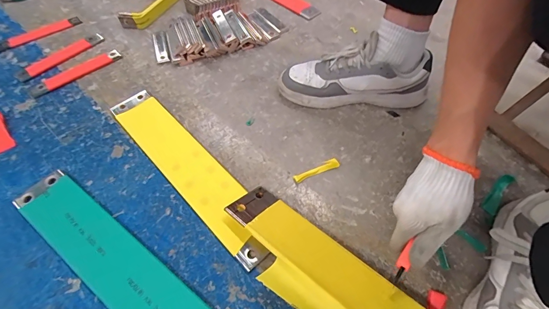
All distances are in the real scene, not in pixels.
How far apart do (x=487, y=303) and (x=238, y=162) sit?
1.285 feet

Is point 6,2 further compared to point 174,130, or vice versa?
point 6,2

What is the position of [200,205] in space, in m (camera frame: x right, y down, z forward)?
(-0.116, 0.081, 0.478)

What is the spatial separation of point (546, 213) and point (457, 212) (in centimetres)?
12.1

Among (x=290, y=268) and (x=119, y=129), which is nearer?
(x=290, y=268)

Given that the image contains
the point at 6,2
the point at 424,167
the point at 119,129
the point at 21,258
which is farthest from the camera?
the point at 6,2

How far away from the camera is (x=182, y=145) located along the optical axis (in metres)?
0.539

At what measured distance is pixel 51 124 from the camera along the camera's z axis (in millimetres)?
555

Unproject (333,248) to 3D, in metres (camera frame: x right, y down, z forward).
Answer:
(0.083, 0.133, 0.427)

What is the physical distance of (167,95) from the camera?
1.989 ft

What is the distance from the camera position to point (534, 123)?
0.590m

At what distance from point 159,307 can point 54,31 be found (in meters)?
0.671

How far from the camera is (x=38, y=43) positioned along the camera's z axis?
26.60 inches

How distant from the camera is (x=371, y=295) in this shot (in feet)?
1.241

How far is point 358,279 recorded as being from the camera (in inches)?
15.59

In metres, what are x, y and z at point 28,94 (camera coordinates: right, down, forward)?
(-0.482, -0.118, 0.594)

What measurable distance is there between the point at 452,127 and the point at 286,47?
1.474 feet

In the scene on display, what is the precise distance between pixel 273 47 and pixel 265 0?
0.187 m

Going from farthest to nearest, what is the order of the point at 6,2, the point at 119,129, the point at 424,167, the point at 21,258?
1. the point at 6,2
2. the point at 119,129
3. the point at 21,258
4. the point at 424,167

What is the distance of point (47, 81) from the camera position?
60.6 cm

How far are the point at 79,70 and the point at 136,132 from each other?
0.223 m

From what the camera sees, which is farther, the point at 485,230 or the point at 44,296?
the point at 485,230

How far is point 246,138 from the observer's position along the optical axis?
0.553 meters
